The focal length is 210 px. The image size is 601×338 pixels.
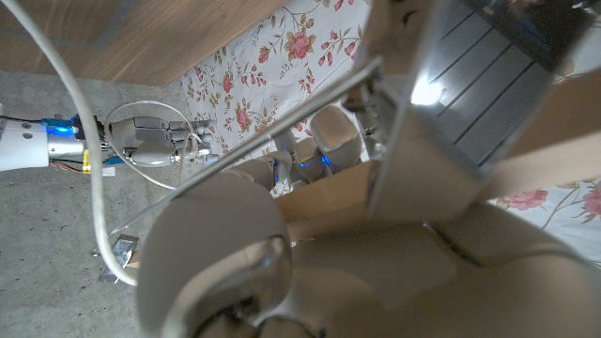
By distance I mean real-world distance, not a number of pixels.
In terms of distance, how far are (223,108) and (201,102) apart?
0.128 meters

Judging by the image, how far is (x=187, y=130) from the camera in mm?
416

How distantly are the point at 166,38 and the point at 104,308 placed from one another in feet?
2.488

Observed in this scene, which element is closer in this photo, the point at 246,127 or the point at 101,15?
the point at 101,15

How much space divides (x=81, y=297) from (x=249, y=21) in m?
0.862

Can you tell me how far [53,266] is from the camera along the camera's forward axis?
0.579m

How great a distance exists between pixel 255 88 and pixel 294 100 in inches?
5.79

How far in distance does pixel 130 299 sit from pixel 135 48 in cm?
71.3

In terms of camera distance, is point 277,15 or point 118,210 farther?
point 118,210

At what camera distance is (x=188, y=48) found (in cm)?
60.4

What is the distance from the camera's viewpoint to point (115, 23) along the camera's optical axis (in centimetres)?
46.2

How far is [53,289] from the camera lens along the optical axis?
22.62 inches

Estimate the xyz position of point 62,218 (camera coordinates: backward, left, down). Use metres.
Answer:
(-0.595, 0.683, 0.105)

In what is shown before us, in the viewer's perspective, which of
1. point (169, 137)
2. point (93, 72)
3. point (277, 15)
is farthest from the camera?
point (93, 72)

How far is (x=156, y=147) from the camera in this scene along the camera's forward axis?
0.368 metres

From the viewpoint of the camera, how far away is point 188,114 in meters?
0.849

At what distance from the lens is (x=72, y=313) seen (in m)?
0.595

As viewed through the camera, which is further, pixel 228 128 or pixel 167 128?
pixel 228 128

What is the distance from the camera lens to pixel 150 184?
74.1 centimetres

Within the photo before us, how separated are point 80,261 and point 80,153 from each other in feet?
1.657

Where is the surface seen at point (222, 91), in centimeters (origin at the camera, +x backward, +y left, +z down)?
(-71.1, 26.9, -27.3)

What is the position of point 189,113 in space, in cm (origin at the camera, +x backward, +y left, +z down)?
(-84.9, 45.6, -24.5)

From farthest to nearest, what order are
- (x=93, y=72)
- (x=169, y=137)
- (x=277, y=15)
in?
(x=93, y=72)
(x=277, y=15)
(x=169, y=137)
